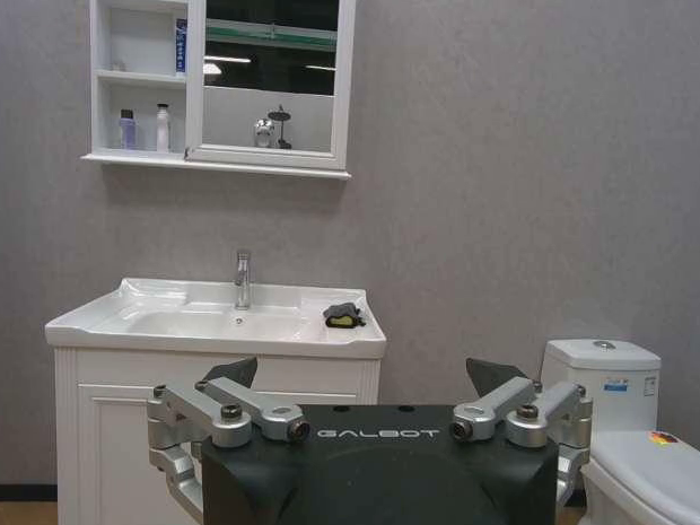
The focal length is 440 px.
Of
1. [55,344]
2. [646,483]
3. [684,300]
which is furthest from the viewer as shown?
[684,300]

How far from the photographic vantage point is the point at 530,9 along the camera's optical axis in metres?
1.43

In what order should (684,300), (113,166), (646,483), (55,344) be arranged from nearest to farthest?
1. (55,344)
2. (646,483)
3. (113,166)
4. (684,300)

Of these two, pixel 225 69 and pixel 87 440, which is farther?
pixel 225 69

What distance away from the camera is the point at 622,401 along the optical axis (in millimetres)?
1480

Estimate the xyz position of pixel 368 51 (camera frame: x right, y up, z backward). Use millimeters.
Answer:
(59, 675, -1410)

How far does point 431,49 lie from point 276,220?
0.75 metres

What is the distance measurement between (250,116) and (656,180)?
4.606 feet

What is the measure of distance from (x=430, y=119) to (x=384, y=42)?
11.15 inches

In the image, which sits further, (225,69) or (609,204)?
(609,204)

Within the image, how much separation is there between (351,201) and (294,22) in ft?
1.85

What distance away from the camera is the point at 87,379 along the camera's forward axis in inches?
40.19

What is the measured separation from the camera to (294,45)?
1304 millimetres

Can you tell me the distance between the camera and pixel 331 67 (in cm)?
132.4

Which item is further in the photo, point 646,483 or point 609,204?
point 609,204

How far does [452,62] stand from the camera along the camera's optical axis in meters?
1.44

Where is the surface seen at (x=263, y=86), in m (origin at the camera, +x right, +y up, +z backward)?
(-0.258, 0.528, -1.317)

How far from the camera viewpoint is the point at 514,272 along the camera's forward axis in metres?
1.57

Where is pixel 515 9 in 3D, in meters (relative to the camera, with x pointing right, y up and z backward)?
(0.534, 0.818, -1.430)

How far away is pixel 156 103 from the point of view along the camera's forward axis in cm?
136.2

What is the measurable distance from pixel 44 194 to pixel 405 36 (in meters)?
1.26

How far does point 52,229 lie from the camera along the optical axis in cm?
140.2

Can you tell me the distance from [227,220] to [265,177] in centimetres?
19.0
